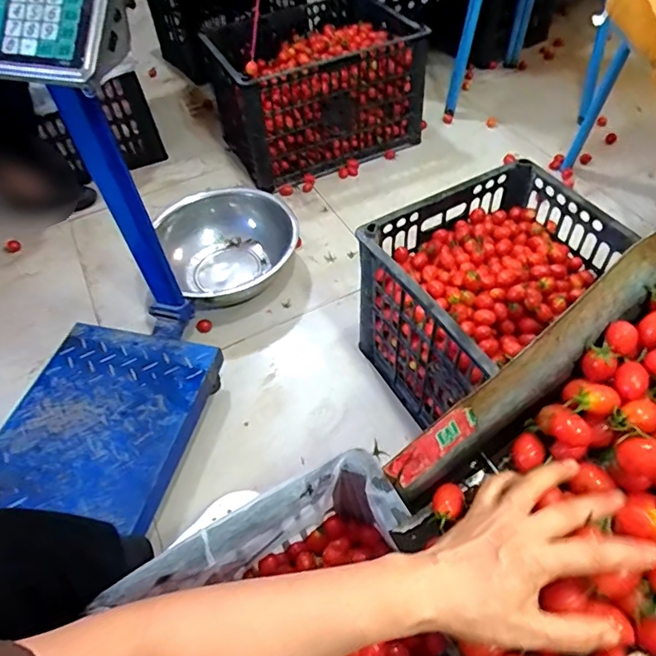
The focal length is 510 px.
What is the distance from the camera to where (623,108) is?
1409 mm

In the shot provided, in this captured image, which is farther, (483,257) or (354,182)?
(354,182)

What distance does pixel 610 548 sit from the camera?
333 millimetres

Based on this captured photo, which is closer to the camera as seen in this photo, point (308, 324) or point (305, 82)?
point (308, 324)

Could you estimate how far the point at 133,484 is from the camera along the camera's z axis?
736 mm

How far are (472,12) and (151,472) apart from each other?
4.320 ft

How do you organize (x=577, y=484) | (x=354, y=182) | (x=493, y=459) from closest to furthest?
(x=577, y=484) → (x=493, y=459) → (x=354, y=182)

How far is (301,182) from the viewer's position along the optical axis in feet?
4.12

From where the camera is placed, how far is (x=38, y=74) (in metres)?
0.50

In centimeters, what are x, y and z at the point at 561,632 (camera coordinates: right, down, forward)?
(14.5, 18.8, 31.3)

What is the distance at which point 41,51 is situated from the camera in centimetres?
53.2

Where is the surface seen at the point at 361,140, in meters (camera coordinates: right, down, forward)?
(0.086, -0.482, 1.303)

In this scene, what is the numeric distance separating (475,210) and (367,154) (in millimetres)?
549

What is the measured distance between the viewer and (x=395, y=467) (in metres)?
0.37

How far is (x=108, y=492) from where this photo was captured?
0.73 m

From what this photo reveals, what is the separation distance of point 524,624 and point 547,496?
0.291ft

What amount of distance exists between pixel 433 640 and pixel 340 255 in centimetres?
80.3

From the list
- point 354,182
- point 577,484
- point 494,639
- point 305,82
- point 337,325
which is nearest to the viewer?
point 494,639

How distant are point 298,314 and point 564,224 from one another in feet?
1.67

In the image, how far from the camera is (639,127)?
1355mm

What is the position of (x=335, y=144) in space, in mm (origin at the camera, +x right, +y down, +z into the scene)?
(18, -457, 1262)

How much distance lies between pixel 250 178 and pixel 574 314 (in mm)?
1116

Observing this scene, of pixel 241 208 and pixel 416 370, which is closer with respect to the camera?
pixel 416 370
